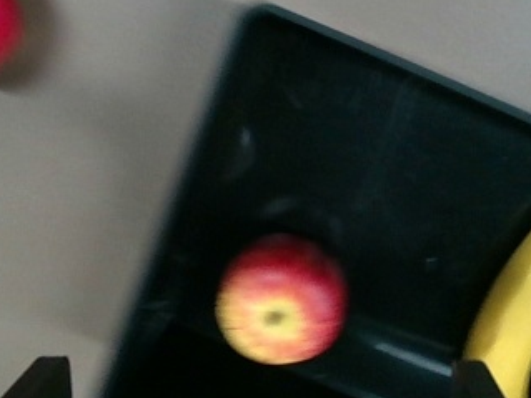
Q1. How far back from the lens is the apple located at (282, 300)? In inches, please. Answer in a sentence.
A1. The range from the camera to the apple located at (282, 300) is 14.1 inches.

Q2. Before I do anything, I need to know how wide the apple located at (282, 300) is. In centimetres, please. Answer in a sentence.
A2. From the image, the width of the apple located at (282, 300) is estimated at 7.5 centimetres.

